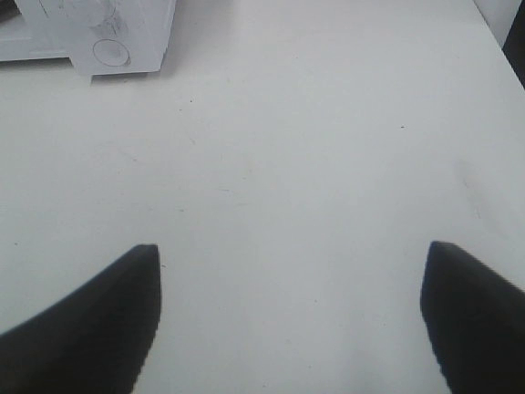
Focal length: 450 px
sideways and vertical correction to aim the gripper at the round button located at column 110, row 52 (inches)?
7.3 inches to the left / 0.1 inches up.
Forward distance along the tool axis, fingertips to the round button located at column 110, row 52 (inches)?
15.8 inches.
